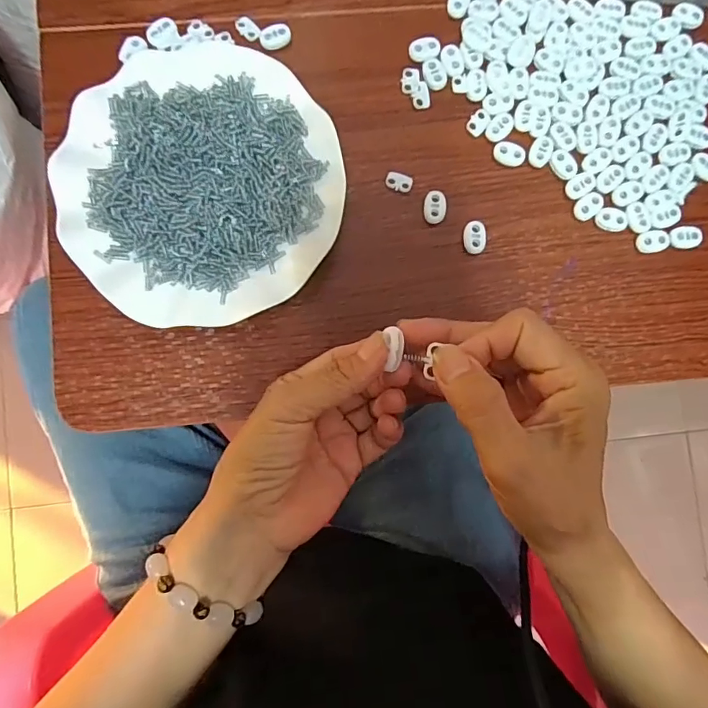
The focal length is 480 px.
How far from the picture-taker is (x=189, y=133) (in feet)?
1.084

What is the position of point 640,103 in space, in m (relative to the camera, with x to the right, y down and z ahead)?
(0.206, -0.180, 0.354)

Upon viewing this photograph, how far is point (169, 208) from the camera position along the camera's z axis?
1.078ft

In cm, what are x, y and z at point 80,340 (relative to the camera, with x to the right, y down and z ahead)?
(-18.8, -0.9, 33.4)

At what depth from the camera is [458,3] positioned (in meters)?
0.359

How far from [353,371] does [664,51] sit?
34.4 centimetres

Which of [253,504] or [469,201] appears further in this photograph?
[469,201]

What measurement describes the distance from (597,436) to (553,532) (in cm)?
4.8

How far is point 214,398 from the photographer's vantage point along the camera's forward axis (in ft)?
1.096

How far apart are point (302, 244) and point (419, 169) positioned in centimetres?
10.4

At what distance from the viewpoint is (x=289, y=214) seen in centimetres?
32.8

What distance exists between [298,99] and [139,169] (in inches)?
4.60

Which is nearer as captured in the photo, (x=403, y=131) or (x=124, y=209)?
(x=124, y=209)

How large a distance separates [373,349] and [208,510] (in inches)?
4.42

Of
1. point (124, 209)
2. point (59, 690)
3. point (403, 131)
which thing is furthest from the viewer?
point (403, 131)

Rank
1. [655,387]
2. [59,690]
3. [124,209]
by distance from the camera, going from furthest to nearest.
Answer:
[655,387]
[124,209]
[59,690]

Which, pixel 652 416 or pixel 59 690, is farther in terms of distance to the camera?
pixel 652 416

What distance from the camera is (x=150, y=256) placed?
0.325 meters

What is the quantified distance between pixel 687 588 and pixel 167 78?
1.064 meters

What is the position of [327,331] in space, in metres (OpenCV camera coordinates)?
(-0.018, -0.015, 0.337)

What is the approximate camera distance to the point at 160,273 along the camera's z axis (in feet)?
1.065

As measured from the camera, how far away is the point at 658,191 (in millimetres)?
347

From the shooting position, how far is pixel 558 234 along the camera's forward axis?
1.146 feet
